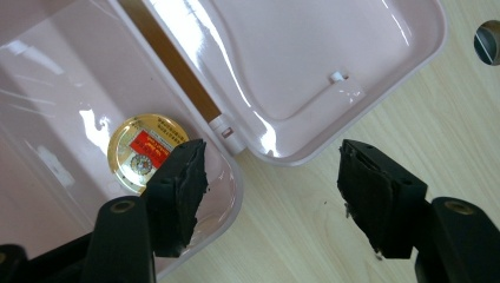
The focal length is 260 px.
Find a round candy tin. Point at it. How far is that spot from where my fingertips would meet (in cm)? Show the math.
Where the fingertips would meet: pixel (269, 156), depth ≈ 11.2 cm
Round candy tin: pixel (144, 139), depth ≈ 21.4 cm
Ahead = object depth − fingertip depth = 21.4 − 11.2 = 10.2 cm
Right of the fingertips ≈ -9.6 cm
Down from the fingertips ≈ -0.8 cm
Distance = √(ahead² + right² + down²) = √(10.2² + (-9.6)² + (-0.8)²) = 14.0 cm
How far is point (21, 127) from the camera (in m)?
0.23
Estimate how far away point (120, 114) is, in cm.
23.3
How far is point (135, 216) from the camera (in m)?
0.06
